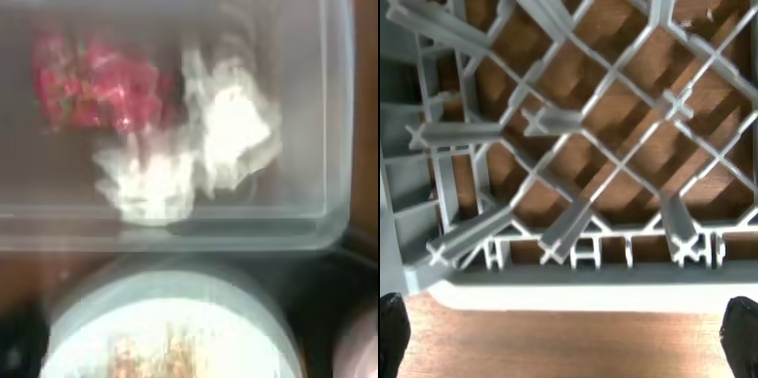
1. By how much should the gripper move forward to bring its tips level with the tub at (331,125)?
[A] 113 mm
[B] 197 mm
B
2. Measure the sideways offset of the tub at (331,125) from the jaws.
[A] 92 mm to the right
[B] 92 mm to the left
A
